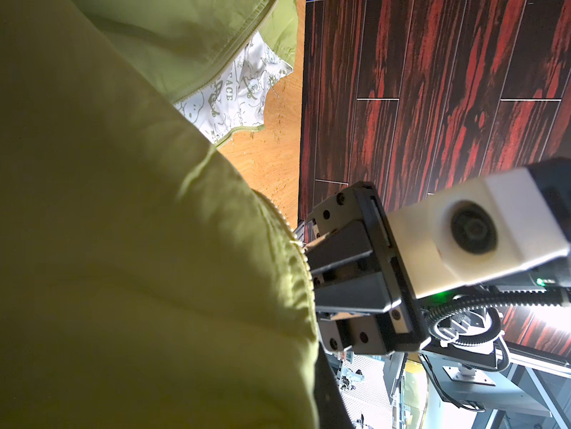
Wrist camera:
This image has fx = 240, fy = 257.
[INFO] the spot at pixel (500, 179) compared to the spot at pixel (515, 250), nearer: spot at pixel (515, 250)
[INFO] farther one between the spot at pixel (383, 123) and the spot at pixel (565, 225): spot at pixel (383, 123)
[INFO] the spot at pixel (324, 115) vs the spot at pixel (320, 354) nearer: spot at pixel (320, 354)
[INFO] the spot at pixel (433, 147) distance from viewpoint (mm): 632
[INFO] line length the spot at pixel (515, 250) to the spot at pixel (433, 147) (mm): 667
